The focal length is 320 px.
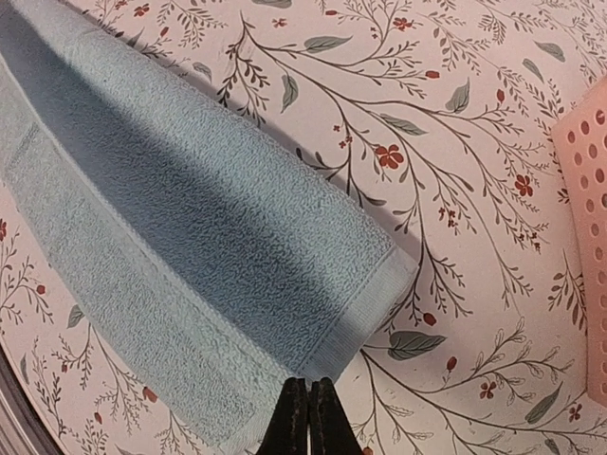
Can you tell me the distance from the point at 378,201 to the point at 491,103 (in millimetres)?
106

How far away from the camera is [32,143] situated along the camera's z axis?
0.660ft

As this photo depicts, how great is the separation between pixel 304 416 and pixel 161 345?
0.428 ft

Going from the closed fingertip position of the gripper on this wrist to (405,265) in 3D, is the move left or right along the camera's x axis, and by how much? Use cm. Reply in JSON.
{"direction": "right", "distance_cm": 5.1}

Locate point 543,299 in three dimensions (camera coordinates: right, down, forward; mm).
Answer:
(148, 46, 159)

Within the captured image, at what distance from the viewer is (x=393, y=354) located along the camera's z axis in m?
0.162

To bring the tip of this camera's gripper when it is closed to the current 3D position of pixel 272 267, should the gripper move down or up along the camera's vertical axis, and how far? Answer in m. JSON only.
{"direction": "up", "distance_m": 0.030}

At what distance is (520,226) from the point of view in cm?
16.6

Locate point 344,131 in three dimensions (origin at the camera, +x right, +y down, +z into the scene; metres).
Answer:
(0.023, -0.055, 0.182)

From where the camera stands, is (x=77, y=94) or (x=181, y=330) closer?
(x=181, y=330)

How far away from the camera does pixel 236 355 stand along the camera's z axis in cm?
16.6

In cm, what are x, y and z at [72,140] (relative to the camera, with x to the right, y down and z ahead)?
(-17.1, -6.2, 19.0)

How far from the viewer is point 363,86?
186mm

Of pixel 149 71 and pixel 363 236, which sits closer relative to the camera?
pixel 363 236

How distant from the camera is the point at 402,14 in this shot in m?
0.193

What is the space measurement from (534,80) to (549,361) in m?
0.195

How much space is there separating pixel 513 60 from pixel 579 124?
7.8cm

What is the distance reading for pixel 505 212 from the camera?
168 millimetres

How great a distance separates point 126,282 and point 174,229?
4.8 cm

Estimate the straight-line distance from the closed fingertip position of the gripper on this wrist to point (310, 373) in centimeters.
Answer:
6.8

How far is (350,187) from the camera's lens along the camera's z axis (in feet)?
0.582

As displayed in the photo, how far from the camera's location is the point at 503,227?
0.167m

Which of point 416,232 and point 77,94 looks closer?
point 416,232

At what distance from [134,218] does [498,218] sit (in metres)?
0.219

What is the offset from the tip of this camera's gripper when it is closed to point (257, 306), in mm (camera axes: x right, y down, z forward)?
(-26, -9, 72)
